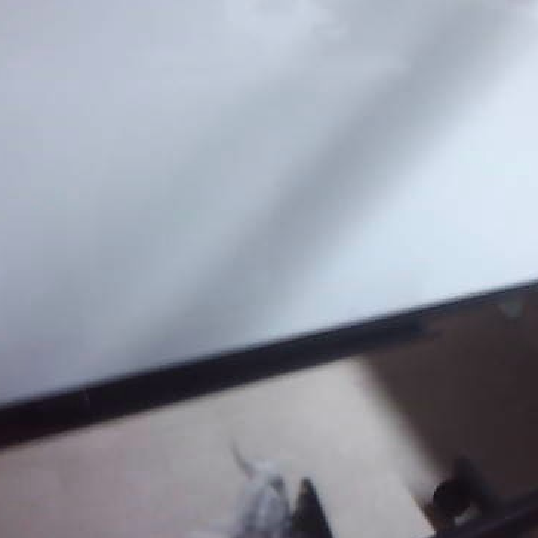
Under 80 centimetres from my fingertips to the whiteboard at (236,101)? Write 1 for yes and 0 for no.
1
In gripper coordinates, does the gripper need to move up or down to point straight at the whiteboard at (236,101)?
down
